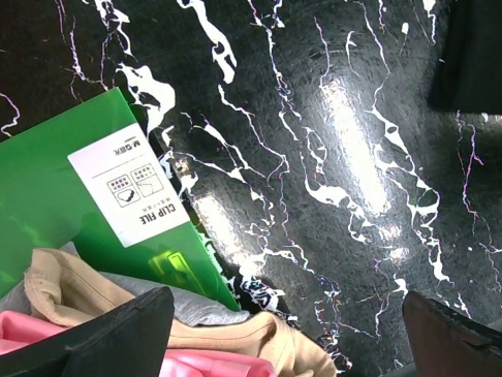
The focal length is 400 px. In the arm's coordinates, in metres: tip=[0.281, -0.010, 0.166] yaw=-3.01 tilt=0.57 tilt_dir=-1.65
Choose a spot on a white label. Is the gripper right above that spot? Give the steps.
White label: pixel (119, 168)
Going straight down, the gripper lands at: (262, 211)
Offset right in the image ≈ -0.095 m
Offset up in the image ≈ 0.033 m
Image right, in the arm's axes = (cos(yaw), sin(yaw)) = (cos(-3.01), sin(-3.01)) = (-0.991, -0.131)
Image up, in the arm's axes = (-sin(yaw), cos(yaw)) = (0.131, -0.991)
Move = offset right × image right + offset up × image up = -0.095 × (-0.991, -0.131) + 0.033 × (0.131, -0.991) = (0.098, -0.020) m
Target = tip + move = (0.281, -0.010) + (0.098, -0.020) = (0.379, -0.030) m
Distance to move = √(0.098² + (-0.020)²) = 0.100 m
Lined up (within 0.02 m)? 0.100 ≥ 0.02, so no
